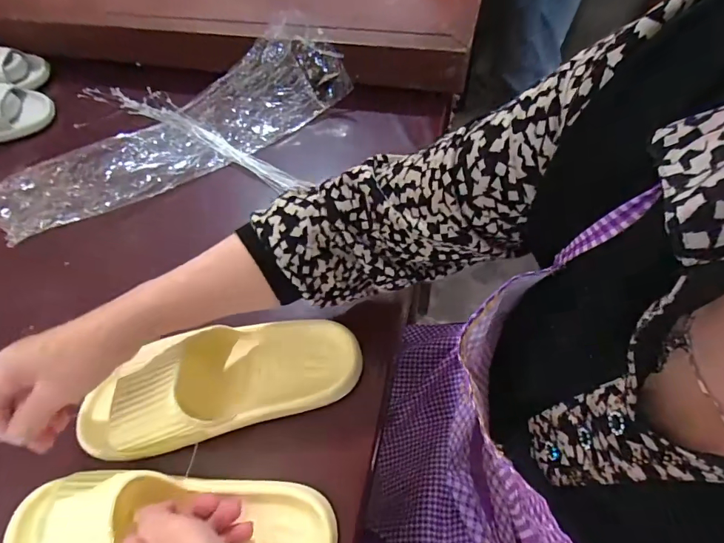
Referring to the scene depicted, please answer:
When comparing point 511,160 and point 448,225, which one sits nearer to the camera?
point 511,160

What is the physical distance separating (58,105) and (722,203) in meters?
0.886

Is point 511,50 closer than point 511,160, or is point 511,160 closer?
point 511,160

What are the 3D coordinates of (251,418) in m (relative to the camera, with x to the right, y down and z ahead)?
(-0.101, 0.134, 0.385)

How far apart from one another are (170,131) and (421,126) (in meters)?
0.367

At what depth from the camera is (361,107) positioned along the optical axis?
24.58 inches

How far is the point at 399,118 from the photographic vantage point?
613mm

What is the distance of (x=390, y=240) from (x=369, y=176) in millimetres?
54

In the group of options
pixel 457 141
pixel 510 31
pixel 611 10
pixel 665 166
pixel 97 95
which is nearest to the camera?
pixel 665 166

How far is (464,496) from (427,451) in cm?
8.4

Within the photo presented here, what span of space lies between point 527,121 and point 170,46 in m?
0.622

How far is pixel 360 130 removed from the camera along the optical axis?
614 mm

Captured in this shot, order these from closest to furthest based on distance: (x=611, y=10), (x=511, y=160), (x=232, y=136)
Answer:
(x=511, y=160), (x=232, y=136), (x=611, y=10)

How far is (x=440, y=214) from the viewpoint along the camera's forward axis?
0.954ft

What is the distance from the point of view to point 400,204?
0.307 metres

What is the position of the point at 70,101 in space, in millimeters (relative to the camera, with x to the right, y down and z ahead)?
(-480, -280, 694)

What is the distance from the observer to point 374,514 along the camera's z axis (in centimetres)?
56.1

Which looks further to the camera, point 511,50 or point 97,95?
point 511,50

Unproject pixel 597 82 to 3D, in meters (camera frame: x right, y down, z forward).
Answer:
(0.115, -0.093, 0.207)

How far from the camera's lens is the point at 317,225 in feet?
1.080

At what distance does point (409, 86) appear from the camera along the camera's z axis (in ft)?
2.007

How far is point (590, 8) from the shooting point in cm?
126.0

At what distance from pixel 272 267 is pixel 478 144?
0.181m
